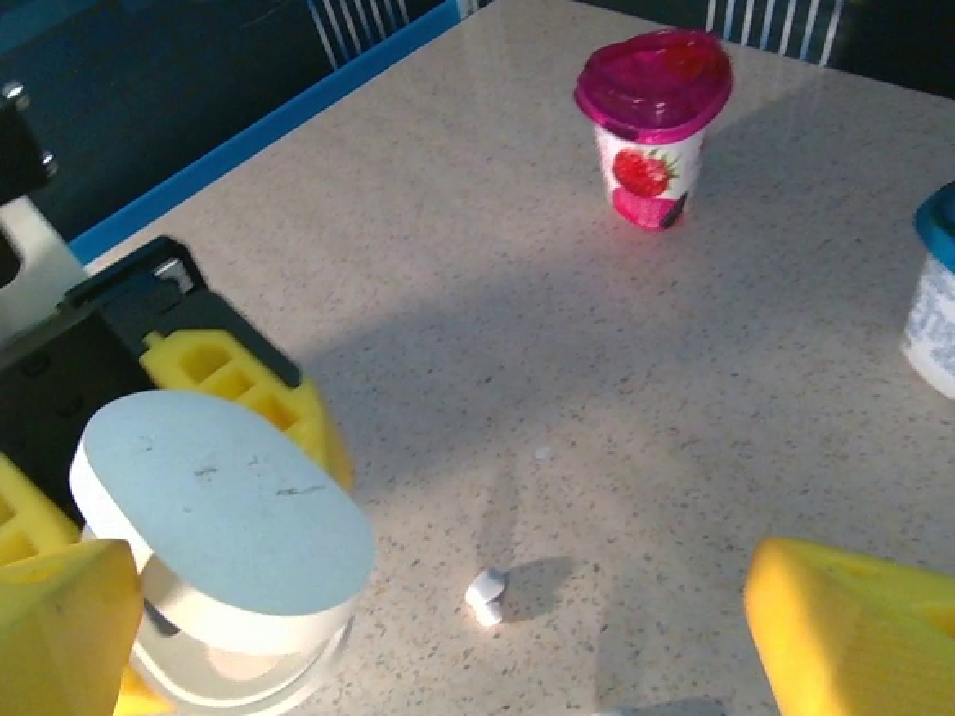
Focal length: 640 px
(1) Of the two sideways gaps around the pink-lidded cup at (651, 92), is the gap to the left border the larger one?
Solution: Yes.
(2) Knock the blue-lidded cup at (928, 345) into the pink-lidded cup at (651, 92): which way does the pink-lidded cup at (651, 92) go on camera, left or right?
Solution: Left.
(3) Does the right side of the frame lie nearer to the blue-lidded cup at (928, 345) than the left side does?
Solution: Yes.
